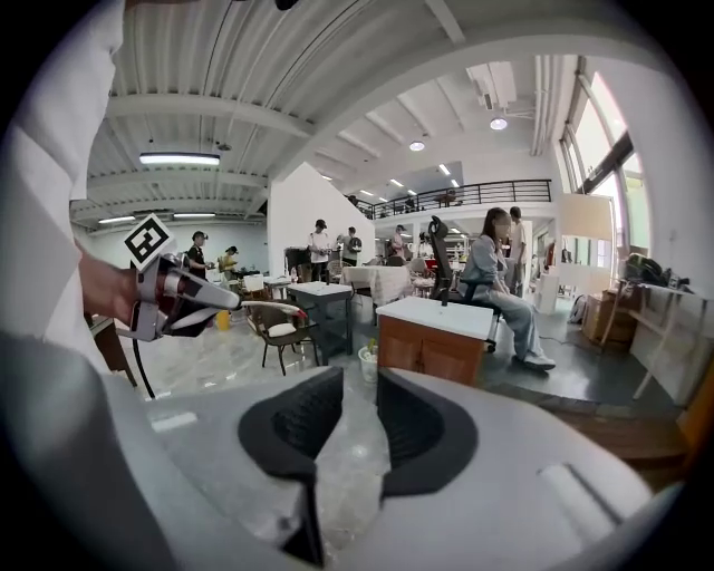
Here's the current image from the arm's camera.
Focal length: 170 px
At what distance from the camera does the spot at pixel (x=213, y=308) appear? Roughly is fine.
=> The spot at pixel (x=213, y=308) lies at roughly 19 cm from the camera.
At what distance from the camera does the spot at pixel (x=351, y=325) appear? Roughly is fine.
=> The spot at pixel (x=351, y=325) lies at roughly 189 cm from the camera.
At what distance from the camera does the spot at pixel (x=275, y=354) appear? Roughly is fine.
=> The spot at pixel (x=275, y=354) lies at roughly 191 cm from the camera.
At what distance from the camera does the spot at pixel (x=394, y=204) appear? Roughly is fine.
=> The spot at pixel (x=394, y=204) lies at roughly 744 cm from the camera.
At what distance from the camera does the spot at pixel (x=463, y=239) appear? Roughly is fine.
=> The spot at pixel (x=463, y=239) lies at roughly 602 cm from the camera.
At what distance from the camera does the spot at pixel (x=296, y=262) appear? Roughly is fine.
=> The spot at pixel (x=296, y=262) lies at roughly 362 cm from the camera.
